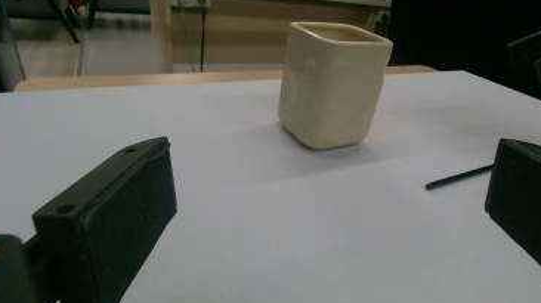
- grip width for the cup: 9.8 centimeters.
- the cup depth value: 27.8 centimeters.
